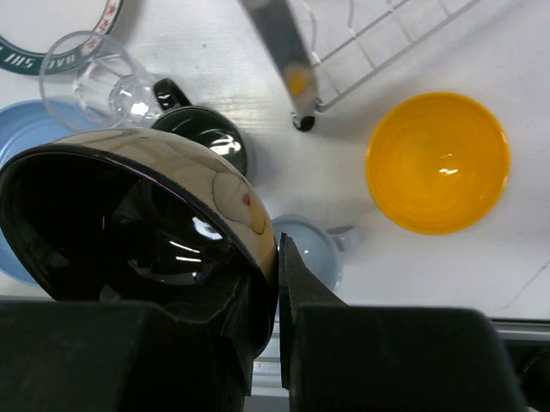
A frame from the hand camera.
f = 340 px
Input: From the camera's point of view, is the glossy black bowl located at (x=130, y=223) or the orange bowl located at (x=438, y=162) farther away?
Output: The orange bowl
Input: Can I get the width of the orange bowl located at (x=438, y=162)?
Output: 12.6 cm
